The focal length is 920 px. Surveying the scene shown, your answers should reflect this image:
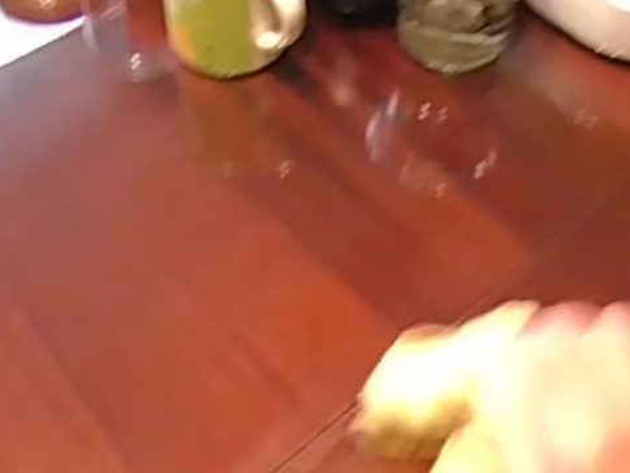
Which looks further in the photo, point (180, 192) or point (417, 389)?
point (180, 192)

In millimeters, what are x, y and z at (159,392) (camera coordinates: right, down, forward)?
(-72, 72, 432)

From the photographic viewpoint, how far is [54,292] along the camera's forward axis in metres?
0.46

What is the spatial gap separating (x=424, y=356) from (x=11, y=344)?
20.2 cm

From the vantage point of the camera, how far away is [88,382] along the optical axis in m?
0.43

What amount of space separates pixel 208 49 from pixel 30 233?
14.5 cm

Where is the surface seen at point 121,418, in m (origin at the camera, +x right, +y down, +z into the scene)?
(-0.088, 0.083, 0.424)

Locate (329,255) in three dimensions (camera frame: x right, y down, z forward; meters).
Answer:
(0.007, 0.010, 0.475)

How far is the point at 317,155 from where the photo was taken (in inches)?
20.38

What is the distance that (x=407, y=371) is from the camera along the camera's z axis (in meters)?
0.38

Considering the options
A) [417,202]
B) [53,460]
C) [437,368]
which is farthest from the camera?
[417,202]

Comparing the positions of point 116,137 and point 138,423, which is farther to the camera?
point 116,137

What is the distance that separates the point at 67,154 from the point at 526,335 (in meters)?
0.29

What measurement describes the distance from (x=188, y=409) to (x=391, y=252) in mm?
131

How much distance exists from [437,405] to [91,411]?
0.16 metres

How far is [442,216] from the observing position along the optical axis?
0.49 metres

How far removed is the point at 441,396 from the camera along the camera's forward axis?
36.5 cm

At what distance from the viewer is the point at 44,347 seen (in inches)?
17.54

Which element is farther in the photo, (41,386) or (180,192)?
(180,192)

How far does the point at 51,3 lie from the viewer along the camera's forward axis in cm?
75.8

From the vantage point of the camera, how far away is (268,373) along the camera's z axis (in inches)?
17.16

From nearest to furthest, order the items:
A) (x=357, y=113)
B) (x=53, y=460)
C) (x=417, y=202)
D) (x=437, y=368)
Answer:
(x=437, y=368)
(x=53, y=460)
(x=417, y=202)
(x=357, y=113)

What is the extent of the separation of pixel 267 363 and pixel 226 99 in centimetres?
18.2
